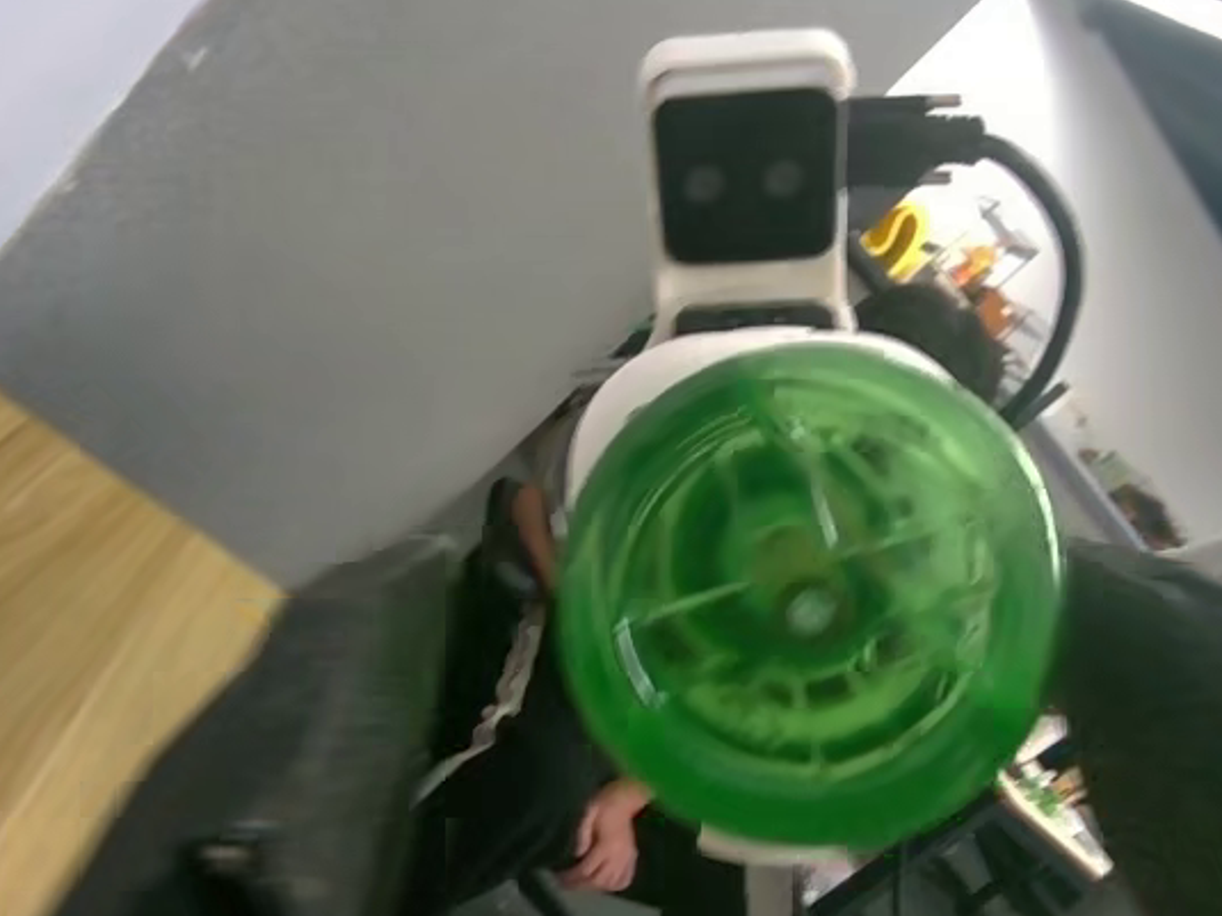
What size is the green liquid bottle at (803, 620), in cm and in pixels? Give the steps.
Actual size ≈ 5.0 cm
Opposite edges: (760, 839), (858, 349)
Size in the image = √((858 - 760)² + (839 - 349)²) = 500 px
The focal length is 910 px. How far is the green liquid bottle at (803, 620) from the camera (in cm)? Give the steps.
Depth = focal length · actual size / size in the image = 910 · 5.0 / 500 = 9.1 cm
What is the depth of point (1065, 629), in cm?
8.7
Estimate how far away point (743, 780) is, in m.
0.090
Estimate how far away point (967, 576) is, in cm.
8.7
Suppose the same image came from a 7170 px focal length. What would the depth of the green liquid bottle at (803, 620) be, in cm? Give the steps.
Depth = focal length · actual size / size in the image = 7170 · 5.0 / 500 = 71.7 cm
